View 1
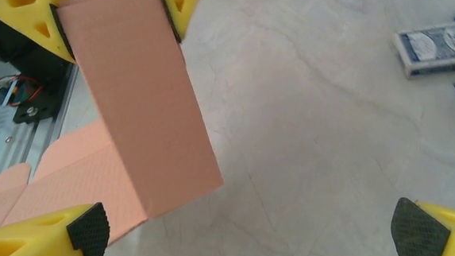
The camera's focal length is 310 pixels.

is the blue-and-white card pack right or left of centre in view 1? right
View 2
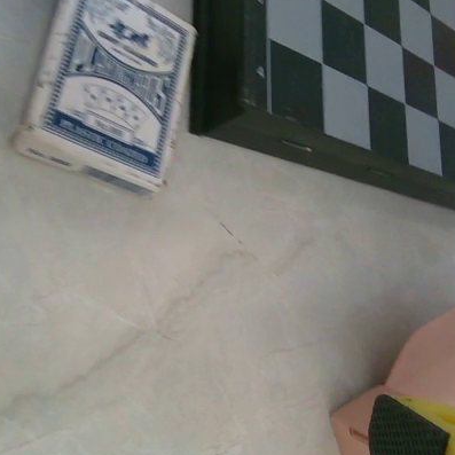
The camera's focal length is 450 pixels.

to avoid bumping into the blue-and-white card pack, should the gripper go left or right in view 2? right
